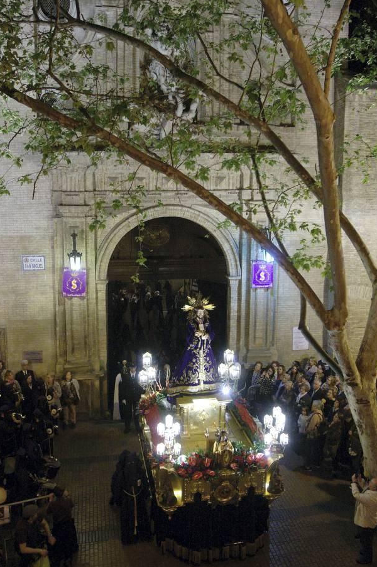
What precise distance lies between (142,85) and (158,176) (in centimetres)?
398

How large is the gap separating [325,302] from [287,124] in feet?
18.4

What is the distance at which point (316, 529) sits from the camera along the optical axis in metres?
9.56

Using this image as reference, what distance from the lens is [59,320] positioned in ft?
46.9

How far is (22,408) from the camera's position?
40.7 feet

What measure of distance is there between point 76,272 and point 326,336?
309 inches

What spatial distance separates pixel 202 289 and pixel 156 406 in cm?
812

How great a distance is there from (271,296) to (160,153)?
5362 mm

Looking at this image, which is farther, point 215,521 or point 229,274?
point 229,274

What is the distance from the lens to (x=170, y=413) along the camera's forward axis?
10309 millimetres

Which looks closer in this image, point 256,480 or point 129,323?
point 256,480

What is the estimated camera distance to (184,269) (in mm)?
16281

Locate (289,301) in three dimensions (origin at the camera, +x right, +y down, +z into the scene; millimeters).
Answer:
(3075, 543, 15460)

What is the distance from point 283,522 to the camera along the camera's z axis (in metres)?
9.81

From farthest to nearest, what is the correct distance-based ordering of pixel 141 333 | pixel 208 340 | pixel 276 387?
pixel 141 333, pixel 276 387, pixel 208 340

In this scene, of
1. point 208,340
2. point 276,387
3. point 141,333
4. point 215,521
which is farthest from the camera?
point 141,333

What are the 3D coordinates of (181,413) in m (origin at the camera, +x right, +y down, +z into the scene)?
(-0.14, 2.53, 10.05)

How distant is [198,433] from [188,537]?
199 centimetres

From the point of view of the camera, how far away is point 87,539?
364 inches

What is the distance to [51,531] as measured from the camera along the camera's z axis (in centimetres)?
826

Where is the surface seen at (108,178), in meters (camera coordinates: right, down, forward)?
(-2.23, -2.92, 13.90)

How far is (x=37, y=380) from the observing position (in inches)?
529

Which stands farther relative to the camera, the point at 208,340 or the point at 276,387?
the point at 276,387
